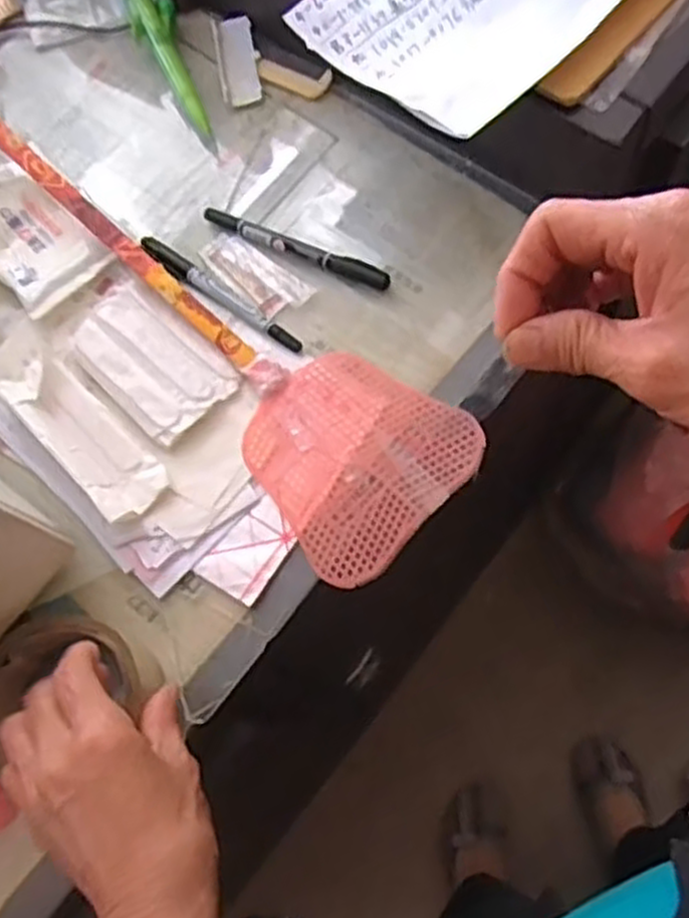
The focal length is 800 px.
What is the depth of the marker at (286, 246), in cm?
53.8
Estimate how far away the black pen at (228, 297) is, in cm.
53.0
